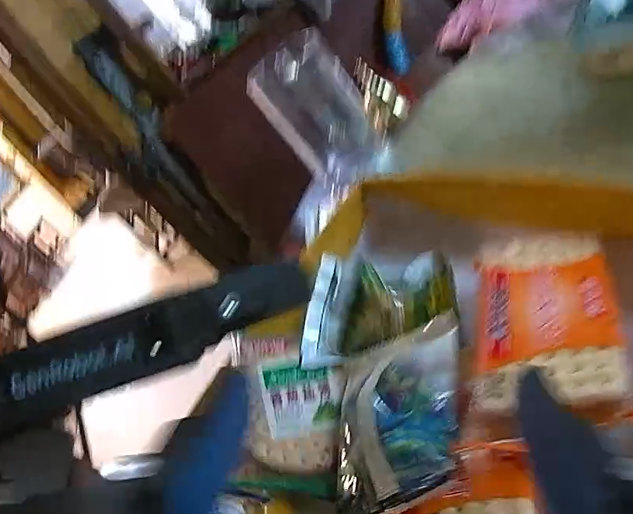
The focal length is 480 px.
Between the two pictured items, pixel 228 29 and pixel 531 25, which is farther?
pixel 228 29

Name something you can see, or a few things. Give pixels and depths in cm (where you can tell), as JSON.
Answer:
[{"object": "cracker packs", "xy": [549, 317], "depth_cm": 16.3}, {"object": "clear-topped snack bag", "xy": [398, 433]}]

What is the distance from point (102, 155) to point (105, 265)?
2332 millimetres

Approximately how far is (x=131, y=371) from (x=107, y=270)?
3350 millimetres

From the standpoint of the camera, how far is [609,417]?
12.7 cm

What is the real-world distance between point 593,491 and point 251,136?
1178 millimetres

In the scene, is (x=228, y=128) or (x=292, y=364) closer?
(x=292, y=364)

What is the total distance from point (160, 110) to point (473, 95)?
0.98 m

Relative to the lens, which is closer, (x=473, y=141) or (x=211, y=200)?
(x=473, y=141)

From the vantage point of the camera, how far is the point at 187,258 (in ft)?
7.89

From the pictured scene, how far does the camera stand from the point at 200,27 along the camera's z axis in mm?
1191

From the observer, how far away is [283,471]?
0.650ft

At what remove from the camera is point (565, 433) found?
82 millimetres

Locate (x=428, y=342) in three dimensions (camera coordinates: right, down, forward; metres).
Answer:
(0.046, 0.036, 0.192)

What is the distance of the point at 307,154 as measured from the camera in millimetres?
449

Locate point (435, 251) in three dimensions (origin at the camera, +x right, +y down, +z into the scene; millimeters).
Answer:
(68, -3, 267)

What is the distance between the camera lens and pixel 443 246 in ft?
0.87

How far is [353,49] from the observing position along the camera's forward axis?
45.78 inches
